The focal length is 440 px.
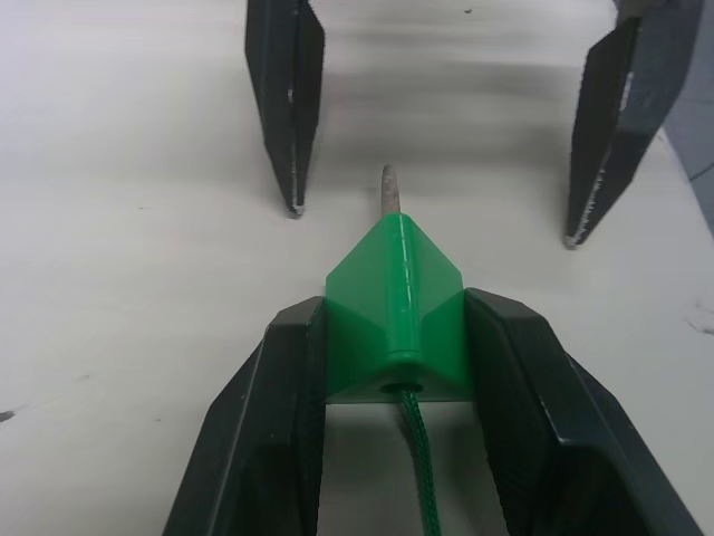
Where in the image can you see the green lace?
(416, 447)

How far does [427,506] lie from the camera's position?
0.077 meters

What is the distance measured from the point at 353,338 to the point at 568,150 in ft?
0.287

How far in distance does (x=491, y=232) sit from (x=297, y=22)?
2.66 inches

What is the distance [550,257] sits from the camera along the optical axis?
106 millimetres

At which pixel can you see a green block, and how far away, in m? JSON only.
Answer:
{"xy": [397, 307], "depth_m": 0.075}

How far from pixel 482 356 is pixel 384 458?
2.7 centimetres

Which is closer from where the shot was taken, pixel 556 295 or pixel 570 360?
pixel 570 360

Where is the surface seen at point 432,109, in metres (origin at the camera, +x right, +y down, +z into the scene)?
(0.022, -0.047, 0.133)

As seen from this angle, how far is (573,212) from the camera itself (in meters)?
0.106

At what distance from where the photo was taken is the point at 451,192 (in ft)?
0.385

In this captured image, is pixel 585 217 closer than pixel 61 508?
No

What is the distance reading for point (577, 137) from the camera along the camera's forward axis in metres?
0.109

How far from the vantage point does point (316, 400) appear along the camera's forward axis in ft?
0.239

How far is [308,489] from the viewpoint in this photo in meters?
0.065

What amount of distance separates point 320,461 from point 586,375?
4.5 centimetres

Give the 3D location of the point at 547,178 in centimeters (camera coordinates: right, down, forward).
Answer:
(5.1, -2.4, 11.9)

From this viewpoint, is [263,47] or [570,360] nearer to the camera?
[570,360]

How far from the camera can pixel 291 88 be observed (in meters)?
0.102
